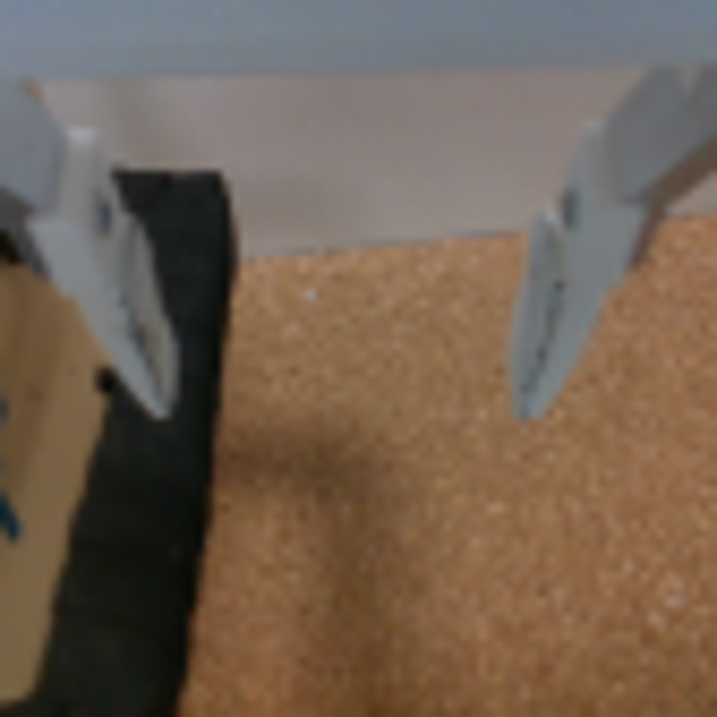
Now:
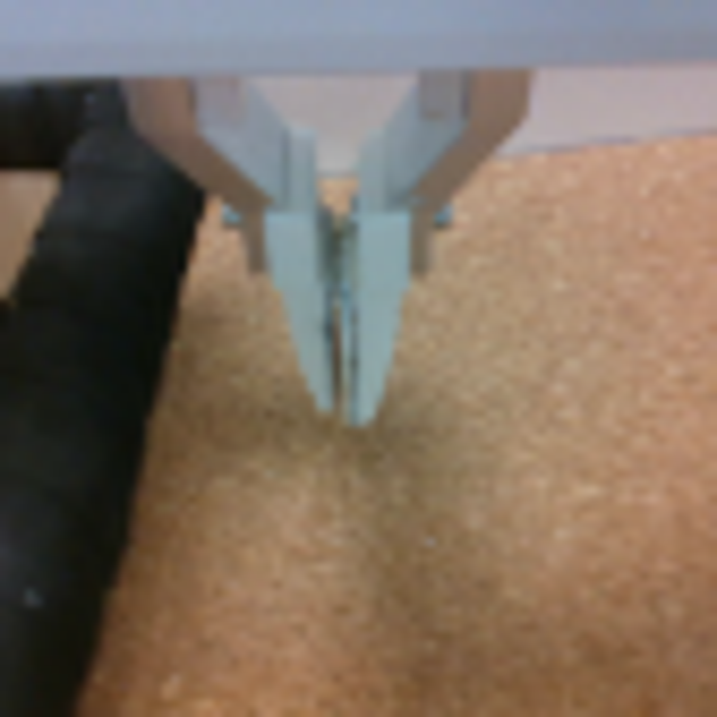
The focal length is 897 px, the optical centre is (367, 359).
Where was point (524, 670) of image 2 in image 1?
[455, 645]
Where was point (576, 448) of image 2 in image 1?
[487, 476]
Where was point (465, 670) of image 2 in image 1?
[410, 648]
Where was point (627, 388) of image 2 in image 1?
[524, 428]
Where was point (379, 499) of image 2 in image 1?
[334, 521]
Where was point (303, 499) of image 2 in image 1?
[271, 524]
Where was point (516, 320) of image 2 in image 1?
[435, 376]
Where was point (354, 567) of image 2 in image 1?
[317, 576]
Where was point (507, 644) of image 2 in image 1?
[442, 627]
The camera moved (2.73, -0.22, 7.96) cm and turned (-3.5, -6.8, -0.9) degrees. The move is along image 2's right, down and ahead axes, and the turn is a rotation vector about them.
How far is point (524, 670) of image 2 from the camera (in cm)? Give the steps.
Same point in image 1: (455, 645)
Lens distortion: small
Corrected for the turn = (455, 645) rotated by (3.5, 6.8, 0.9) degrees = (558, 593)
Shift in y = 593 - 670 = -77 px
Pixels from centre = 593 - 359 = 234 px
Depth = (focal length * move down - pixels from centre * move ahead) / shift = (897 * (-0.22) - 234 * 7.96) / (-77) = (-197.34 - 1862.64) / (-77) = -2059.98 / (-77) = 26.8 cm
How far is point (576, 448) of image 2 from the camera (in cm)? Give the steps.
Same point in image 1: (487, 476)
Lens distortion: small
Corrected for the turn = (487, 476) rotated by (3.5, 6.8, 0.9) degrees = (595, 425)
Shift in y = 425 - 448 = -23 px
Pixels from centre = 425 - 359 = 66 px
Depth = (focal length * move down - pixels from centre * move ahead) / shift = (897 * (-0.22) - 66 * 7.96) / (-23) = (-197.34 - 525.36) / (-23) = -722.7 / (-23) = 31.4 cm
